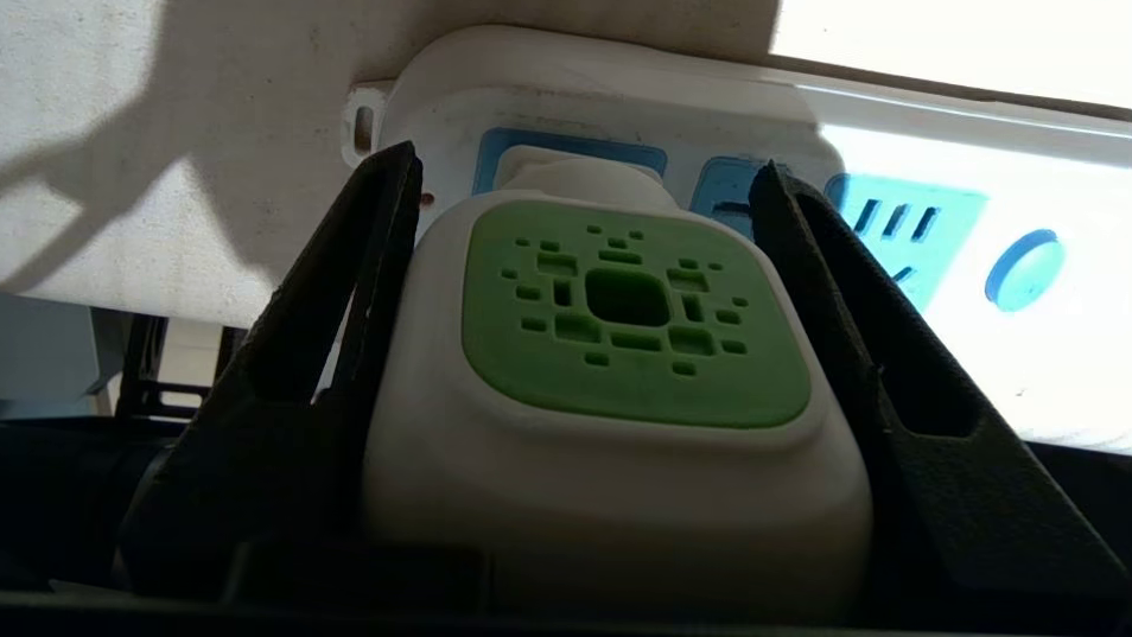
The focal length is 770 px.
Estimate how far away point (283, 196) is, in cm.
18.3
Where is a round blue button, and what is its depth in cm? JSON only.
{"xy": [1029, 265], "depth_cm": 16.7}
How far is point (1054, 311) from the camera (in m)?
0.18
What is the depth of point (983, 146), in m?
0.16
